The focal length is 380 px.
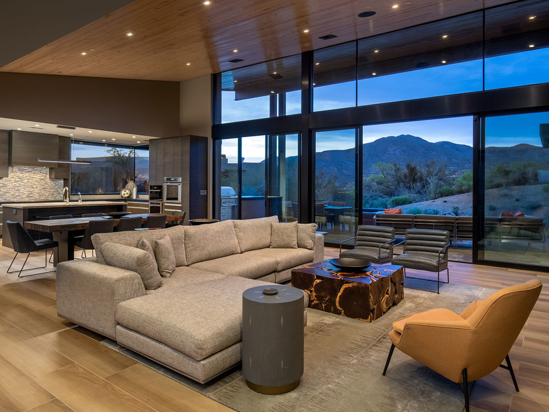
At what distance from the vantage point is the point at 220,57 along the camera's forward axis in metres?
8.07

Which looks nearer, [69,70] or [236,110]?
[69,70]

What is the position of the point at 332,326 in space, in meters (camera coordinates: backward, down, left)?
(-3.49, 1.11, -0.54)

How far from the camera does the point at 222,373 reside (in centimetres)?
265

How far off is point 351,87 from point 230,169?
3.63 meters

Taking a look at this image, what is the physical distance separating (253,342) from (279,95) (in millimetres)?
7072

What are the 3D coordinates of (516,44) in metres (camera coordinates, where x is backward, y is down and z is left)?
(-5.77, -2.49, -3.72)

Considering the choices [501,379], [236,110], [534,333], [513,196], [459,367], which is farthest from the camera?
[236,110]

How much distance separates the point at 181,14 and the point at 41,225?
356cm

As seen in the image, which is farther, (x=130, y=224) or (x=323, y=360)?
(x=130, y=224)

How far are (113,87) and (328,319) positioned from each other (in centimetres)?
787

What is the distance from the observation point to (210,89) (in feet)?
31.7

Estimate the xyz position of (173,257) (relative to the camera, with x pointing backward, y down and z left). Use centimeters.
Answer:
(-388, 51, 100)

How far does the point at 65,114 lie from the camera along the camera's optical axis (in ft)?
27.5

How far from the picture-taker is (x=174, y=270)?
3.93m

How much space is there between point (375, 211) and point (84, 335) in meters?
8.17

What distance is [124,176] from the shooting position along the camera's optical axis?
12.2m

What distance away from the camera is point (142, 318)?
9.00ft

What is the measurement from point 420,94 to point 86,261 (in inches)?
231

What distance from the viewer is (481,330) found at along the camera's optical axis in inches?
81.6

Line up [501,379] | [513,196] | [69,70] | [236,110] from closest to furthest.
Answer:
[501,379] < [513,196] < [69,70] < [236,110]

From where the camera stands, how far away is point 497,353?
85.9 inches

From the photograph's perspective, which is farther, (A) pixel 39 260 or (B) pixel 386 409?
(A) pixel 39 260
